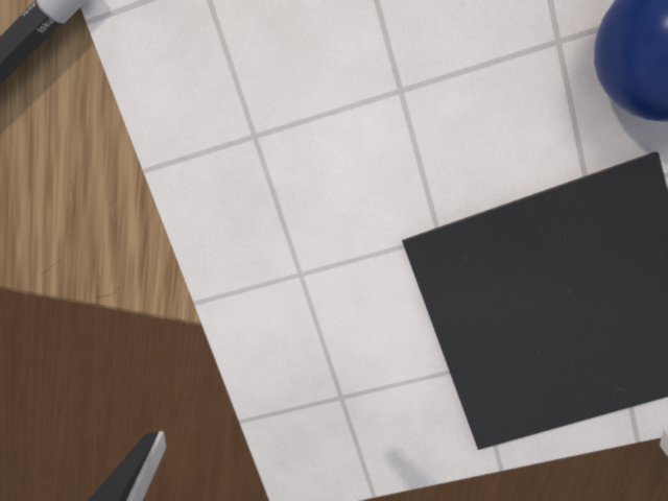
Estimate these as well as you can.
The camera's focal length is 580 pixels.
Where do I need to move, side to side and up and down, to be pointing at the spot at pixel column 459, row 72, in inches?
0.8 in right, 2.8 in up
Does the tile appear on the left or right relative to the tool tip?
right
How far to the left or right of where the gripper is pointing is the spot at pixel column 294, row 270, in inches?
1.3 in left
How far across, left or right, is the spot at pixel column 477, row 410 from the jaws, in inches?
1.3 in right
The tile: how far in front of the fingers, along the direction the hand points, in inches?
about 2.8 in
